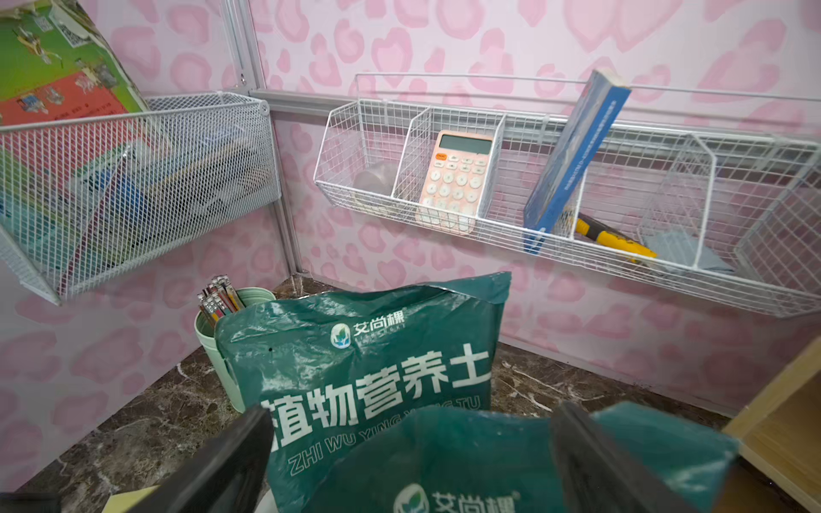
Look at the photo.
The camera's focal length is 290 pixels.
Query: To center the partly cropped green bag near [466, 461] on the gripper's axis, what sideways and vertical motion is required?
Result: 2.6 cm to the right, 4.8 cm down
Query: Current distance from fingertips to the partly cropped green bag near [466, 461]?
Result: 5.7 cm
